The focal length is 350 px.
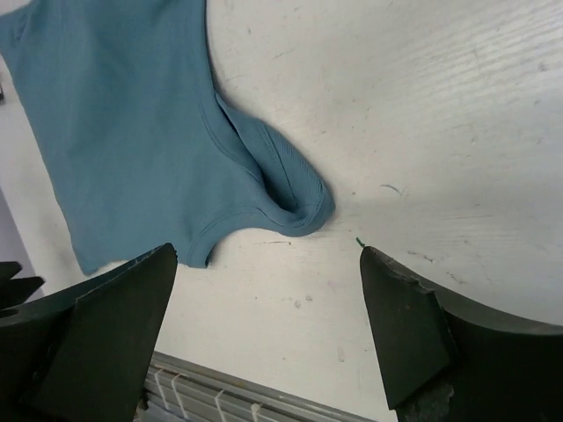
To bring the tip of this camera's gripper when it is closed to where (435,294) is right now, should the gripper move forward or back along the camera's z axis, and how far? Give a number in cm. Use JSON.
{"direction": "back", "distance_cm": 5.9}

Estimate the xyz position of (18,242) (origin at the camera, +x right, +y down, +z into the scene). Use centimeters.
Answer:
(-61.8, 6.1, 79.8)

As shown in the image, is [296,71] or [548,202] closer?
[548,202]

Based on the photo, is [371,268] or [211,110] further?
[211,110]

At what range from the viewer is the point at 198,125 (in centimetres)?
29.8

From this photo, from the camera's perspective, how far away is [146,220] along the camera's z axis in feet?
1.288

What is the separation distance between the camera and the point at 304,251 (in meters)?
0.268

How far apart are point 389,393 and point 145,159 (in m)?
0.331

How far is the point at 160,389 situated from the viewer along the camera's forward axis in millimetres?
536

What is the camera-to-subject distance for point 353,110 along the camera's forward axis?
0.694ft

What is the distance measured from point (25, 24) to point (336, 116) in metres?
0.462

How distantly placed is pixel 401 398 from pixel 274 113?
7.85 inches

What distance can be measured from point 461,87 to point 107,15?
0.324 m

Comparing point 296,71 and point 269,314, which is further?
point 269,314

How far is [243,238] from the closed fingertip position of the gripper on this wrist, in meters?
0.161

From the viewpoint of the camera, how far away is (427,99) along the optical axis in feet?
0.604

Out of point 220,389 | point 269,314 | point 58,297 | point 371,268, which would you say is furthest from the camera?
point 220,389

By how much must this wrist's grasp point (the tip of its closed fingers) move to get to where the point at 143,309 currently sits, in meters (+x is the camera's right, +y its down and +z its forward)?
(-0.040, 0.015, -0.034)

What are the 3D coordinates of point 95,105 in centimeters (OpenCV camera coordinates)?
(-21.1, -12.5, 38.7)

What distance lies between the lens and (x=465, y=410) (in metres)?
0.069

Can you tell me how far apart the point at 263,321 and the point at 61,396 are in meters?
0.260

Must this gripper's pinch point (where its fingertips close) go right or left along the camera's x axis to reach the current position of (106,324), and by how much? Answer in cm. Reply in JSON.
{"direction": "left", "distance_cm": 4.1}

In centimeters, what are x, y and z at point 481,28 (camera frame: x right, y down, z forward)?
(9.5, -8.9, 16.1)

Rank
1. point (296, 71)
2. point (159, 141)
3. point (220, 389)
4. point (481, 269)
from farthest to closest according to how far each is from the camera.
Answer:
1. point (220, 389)
2. point (159, 141)
3. point (296, 71)
4. point (481, 269)

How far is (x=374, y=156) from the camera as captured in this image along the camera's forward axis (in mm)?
212

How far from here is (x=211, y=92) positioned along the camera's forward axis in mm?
277

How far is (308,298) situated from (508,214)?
15.7 centimetres
